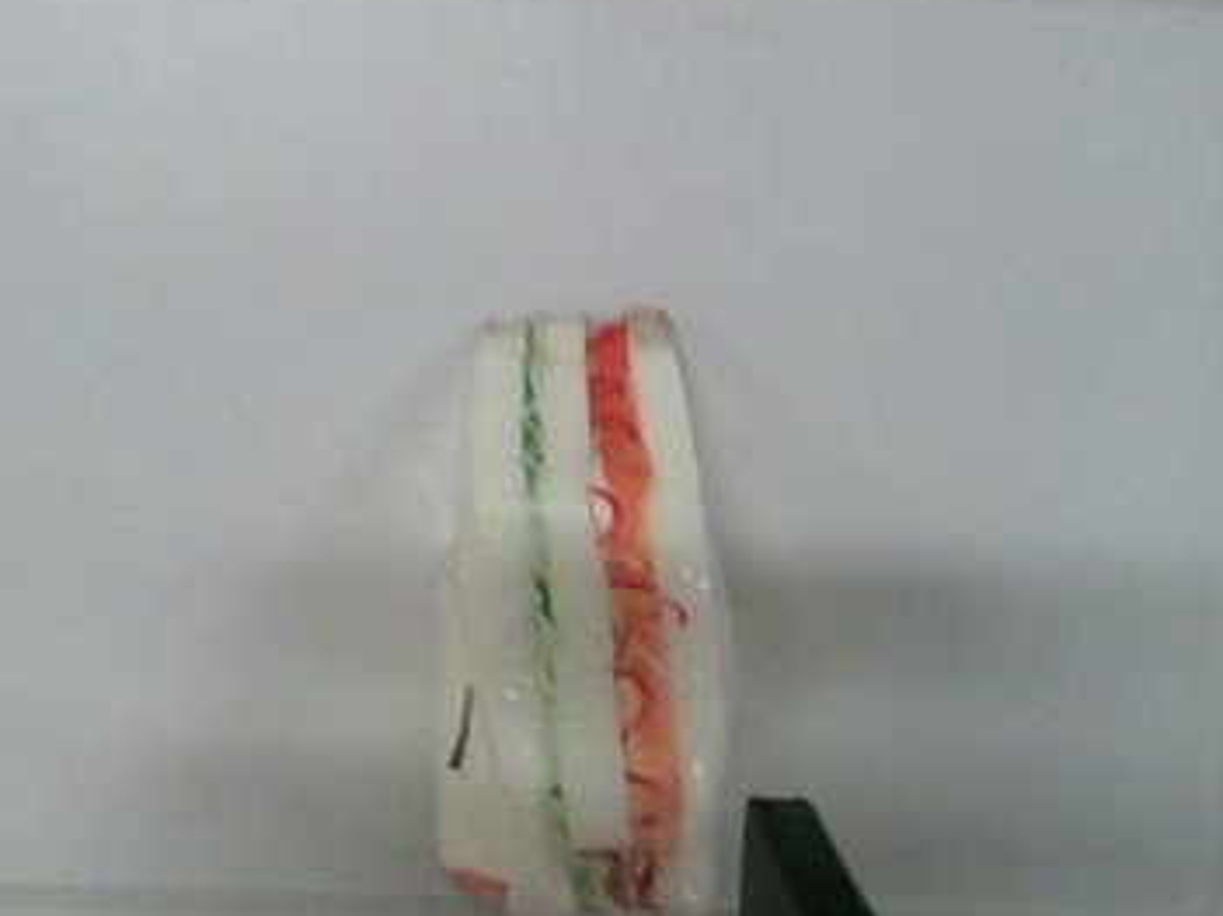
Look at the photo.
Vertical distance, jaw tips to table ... 181 mm.
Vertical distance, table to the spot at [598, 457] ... 33 mm.
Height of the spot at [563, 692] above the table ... 66 mm.
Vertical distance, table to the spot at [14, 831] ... 0 mm.
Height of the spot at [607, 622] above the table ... 58 mm.
